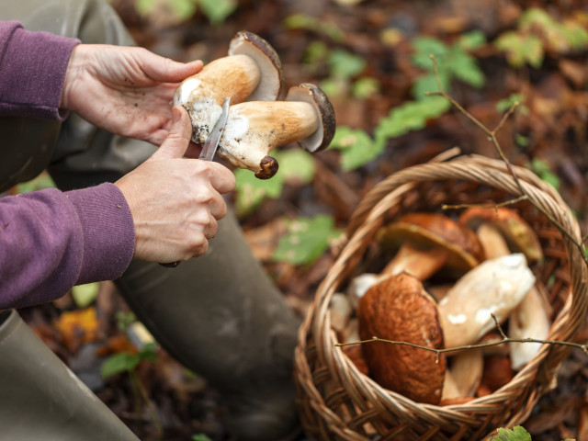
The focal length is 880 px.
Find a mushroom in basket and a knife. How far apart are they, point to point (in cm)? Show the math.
Mushroom in basket: at (435, 322), depth ≈ 77.9 cm
Knife: at (210, 150), depth ≈ 73.9 cm
Gap in the image plane ≈ 24.6 cm
Depth gap = 77.9 - 73.9 = 4.0 cm
Straight-line distance = √(gap in the image plane² + depth gap²) = √(24.6² + 4.0²) = 24.9 cm
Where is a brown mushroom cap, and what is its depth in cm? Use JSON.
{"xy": [404, 325], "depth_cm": 78.5}
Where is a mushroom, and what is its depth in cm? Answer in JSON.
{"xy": [534, 301], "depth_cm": 87.7}
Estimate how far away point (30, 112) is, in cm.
76.5
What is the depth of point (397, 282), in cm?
80.7
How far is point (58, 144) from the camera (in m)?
0.825
